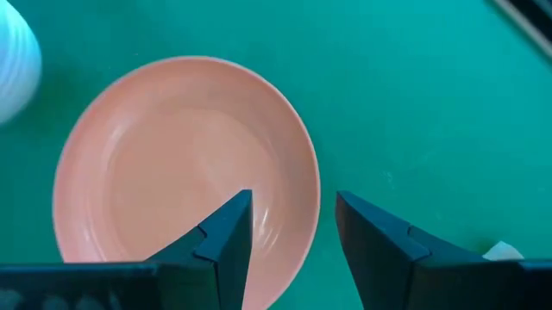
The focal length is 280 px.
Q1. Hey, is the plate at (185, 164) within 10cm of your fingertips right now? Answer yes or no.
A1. no

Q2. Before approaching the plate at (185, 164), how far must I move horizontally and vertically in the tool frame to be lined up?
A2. 9.7cm to the left, then 4.8cm down

